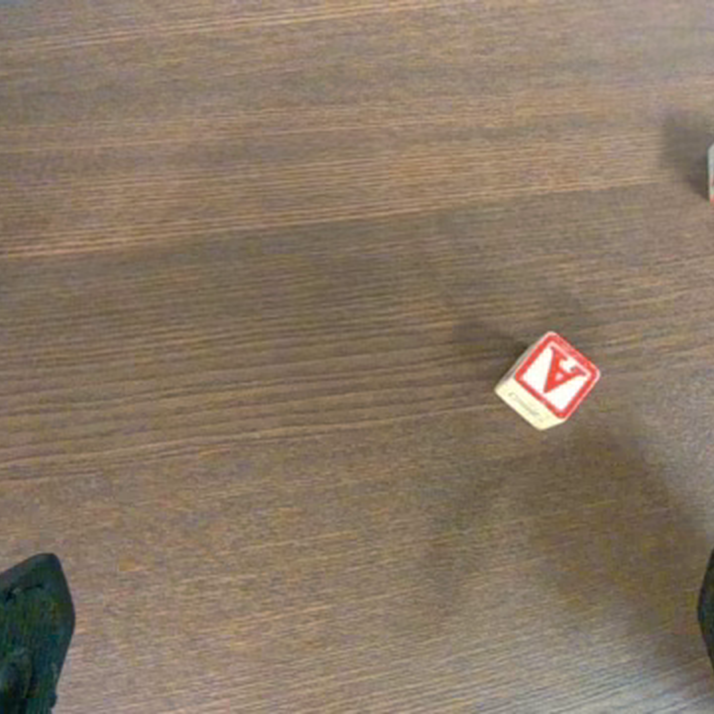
estimated width of the red-lettered block at (550, 379): 3.2 centimetres
the red-lettered block at (550, 379) depth estimate: 28.0 centimetres
